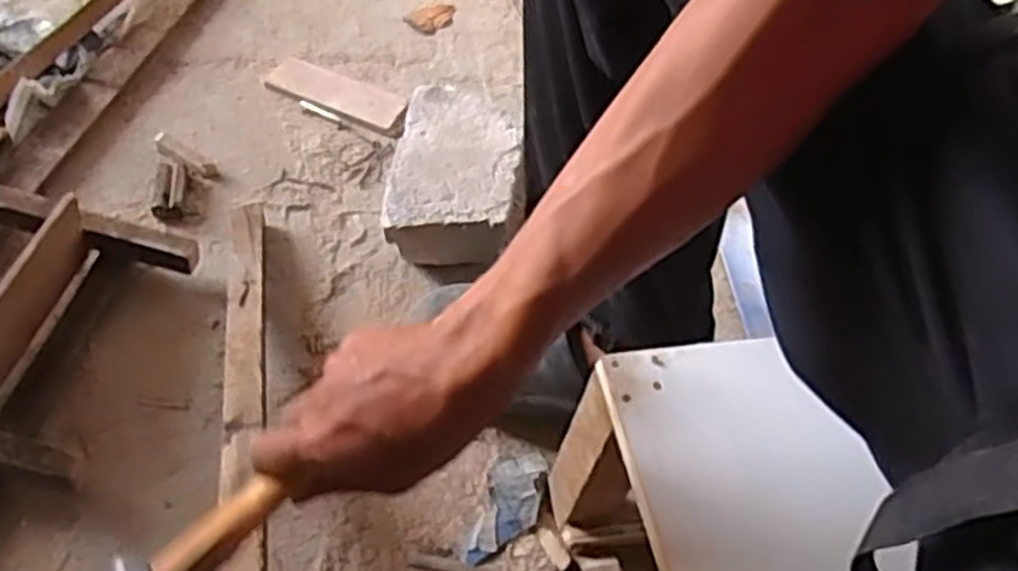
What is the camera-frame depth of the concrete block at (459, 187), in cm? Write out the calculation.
Opposite edges: (450, 84), (450, 269)
Actual size across the view ≈ 19.4 cm
Size in the image = 269 - 84 = 185 px
Focal length ≈ 800 px
Depth = focal length · actual size / size in the image = 800 · 19.4 / 185 = 83.9 cm
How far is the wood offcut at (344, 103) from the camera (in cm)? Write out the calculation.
Opposite edges: (268, 73), (402, 120)
Actual size across the view ≈ 17.2 cm
Size in the image = √((402 - 268)² + (120 - 73)²) = 142 px
Depth = focal length · actual size / size in the image = 800 · 17.2 / 142 = 96.9 cm
